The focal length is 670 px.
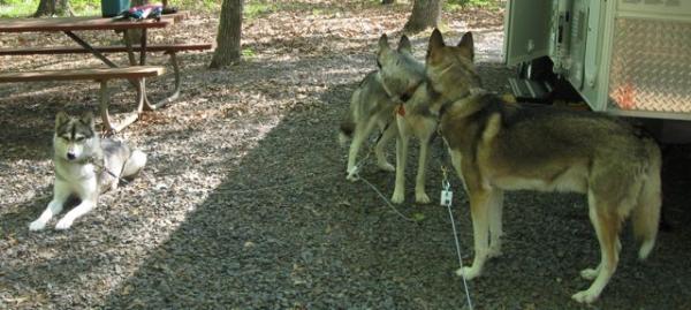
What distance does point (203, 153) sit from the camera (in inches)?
267

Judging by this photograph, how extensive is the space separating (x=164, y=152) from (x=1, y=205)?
1685mm

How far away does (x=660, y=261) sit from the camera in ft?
14.3

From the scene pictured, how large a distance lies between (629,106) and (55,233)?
13.3 ft

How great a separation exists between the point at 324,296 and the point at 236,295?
1.68 feet

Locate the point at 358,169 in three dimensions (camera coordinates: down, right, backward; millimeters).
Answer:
(135, 119, -6035)

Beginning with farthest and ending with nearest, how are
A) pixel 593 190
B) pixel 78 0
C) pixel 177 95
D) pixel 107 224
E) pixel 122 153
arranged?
pixel 78 0 > pixel 177 95 > pixel 122 153 > pixel 107 224 > pixel 593 190

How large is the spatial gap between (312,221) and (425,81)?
141 cm

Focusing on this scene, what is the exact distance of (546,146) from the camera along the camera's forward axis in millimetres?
3748

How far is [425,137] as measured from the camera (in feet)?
17.1

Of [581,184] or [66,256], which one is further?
[66,256]

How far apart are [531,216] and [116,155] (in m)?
3.53

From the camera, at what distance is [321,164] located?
20.9 feet

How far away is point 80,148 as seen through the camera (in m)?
5.36

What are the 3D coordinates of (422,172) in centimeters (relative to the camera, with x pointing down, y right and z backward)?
(14, 62, -542)

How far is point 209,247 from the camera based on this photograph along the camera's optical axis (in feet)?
15.2

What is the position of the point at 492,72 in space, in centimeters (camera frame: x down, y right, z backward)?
(-126, 223, -1019)

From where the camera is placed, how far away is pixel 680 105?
4.04 m

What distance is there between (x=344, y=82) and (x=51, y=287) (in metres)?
6.13

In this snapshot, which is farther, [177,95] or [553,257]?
[177,95]

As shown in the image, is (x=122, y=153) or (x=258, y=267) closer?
(x=258, y=267)

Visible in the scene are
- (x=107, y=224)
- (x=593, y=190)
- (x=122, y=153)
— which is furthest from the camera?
(x=122, y=153)

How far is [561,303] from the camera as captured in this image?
3812 mm
